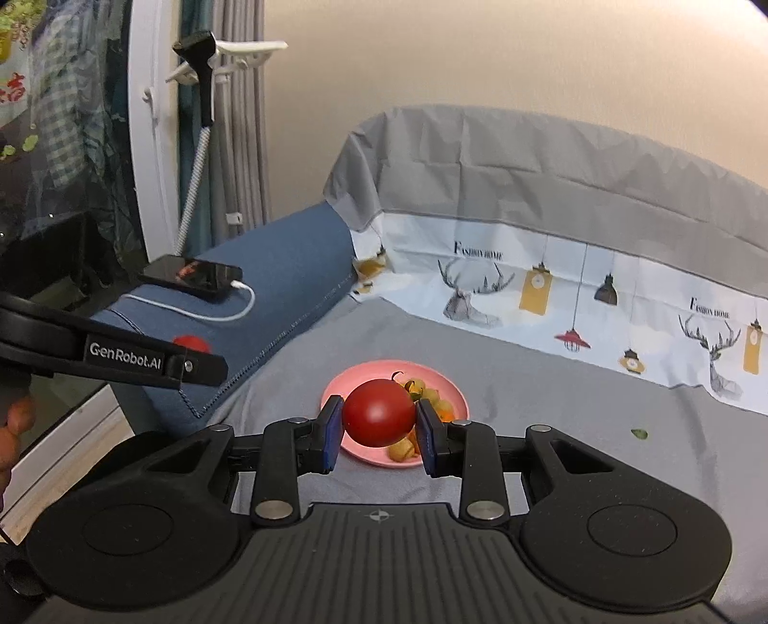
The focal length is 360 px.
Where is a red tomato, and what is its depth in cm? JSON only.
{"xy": [379, 412], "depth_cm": 13.1}
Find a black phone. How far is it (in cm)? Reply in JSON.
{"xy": [206, 280], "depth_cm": 45.7}
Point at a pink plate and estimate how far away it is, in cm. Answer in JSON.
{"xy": [451, 393], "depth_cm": 50.9}
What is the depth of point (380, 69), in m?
0.850
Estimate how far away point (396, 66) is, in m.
0.828
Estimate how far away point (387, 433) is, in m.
0.130
